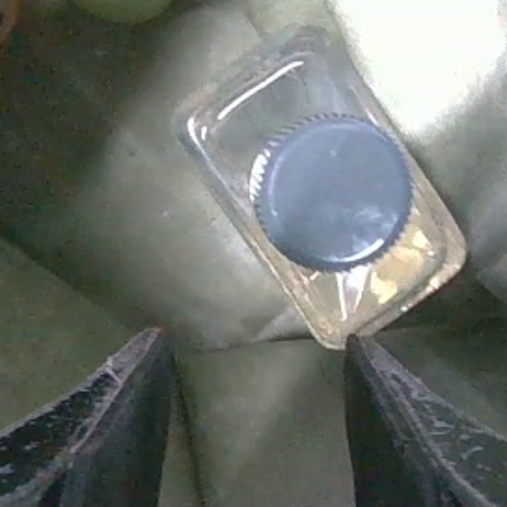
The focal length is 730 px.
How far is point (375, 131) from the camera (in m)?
0.159
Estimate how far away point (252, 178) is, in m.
0.174
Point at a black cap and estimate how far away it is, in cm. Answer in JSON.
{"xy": [330, 179], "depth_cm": 16.0}
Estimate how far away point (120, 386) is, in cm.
11.0
